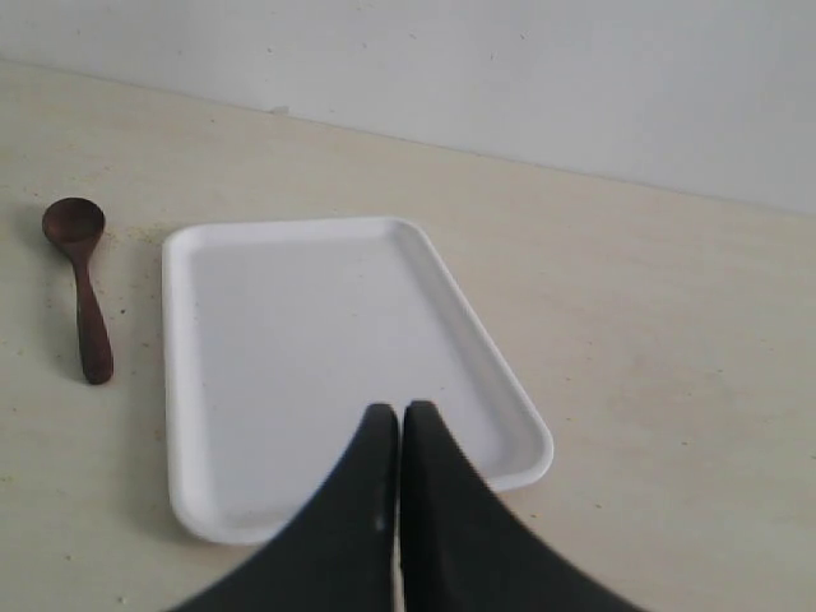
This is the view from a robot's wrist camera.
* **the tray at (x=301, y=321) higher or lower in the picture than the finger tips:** higher
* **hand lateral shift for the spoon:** 23 cm left
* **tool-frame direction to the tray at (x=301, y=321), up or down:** down
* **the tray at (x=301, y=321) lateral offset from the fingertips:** 6 cm left
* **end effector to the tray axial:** 28 cm
